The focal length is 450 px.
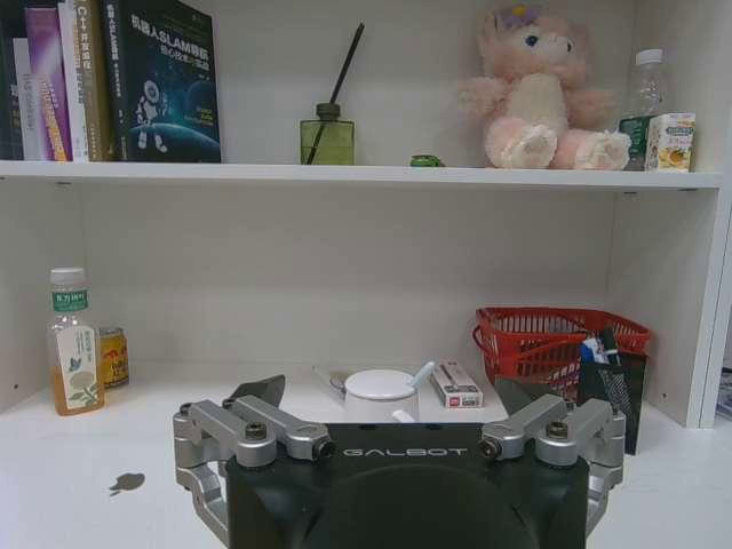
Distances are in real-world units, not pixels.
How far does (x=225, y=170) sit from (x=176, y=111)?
19.6 cm

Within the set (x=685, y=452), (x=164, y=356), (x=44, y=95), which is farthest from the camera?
(x=164, y=356)

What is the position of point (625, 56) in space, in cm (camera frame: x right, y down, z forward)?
(42.6, -37.5, 73.2)

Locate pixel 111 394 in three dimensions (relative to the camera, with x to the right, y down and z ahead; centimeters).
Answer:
(-38.7, 16.8, 67.3)

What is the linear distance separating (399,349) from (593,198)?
16.97 inches

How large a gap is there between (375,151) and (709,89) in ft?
1.53

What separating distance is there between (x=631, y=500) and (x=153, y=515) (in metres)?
0.46

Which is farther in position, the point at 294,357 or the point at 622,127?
the point at 294,357

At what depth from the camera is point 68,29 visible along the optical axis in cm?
56.4

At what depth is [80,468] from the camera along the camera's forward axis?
1.533ft

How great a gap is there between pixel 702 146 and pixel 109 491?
796mm

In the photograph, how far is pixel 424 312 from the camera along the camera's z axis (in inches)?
31.79

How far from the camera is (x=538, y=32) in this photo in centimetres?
64.8

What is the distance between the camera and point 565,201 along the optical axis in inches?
30.52

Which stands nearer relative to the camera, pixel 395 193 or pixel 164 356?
pixel 395 193

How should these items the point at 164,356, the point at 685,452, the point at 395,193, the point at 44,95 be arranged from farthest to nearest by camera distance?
the point at 164,356, the point at 395,193, the point at 44,95, the point at 685,452

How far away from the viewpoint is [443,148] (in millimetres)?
753

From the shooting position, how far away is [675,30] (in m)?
0.63

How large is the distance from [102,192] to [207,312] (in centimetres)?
27.2

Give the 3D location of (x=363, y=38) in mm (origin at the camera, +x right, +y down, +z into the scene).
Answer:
(-7, -402, 730)

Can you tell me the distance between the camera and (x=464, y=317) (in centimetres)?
81.0

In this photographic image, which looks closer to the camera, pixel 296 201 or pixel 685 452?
pixel 685 452

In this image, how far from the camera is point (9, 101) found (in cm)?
59.3
